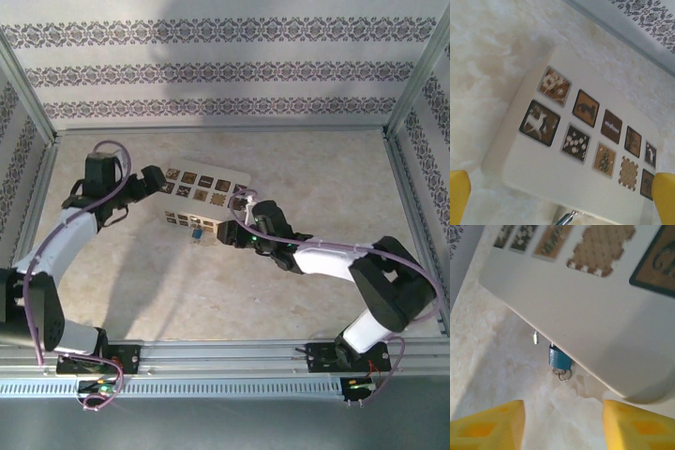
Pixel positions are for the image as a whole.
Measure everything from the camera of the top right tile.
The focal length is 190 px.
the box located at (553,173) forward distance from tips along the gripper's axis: 74 millimeters.
